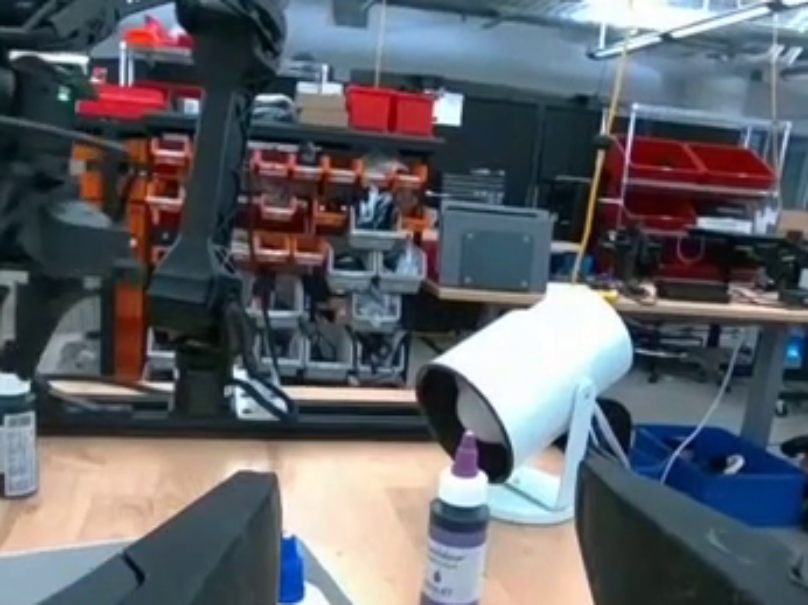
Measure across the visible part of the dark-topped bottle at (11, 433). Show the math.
True size: about 9.5 cm
Edge pixels: (8, 372), (14, 495)
Size in the image = sqrt((14 - 8)^2 + (495 - 372)^2) = 123 px
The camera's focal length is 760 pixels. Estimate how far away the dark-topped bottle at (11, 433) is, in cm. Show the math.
Depth = focal length * true size / size in the image = 760 * 9.5 / 123 = 58.7 cm
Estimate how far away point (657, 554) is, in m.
0.082
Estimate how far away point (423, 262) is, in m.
2.337
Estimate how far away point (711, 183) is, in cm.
377.1
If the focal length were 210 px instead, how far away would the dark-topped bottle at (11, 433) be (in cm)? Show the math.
Depth = focal length * true size / size in the image = 210 * 9.5 / 123 = 16.2 cm
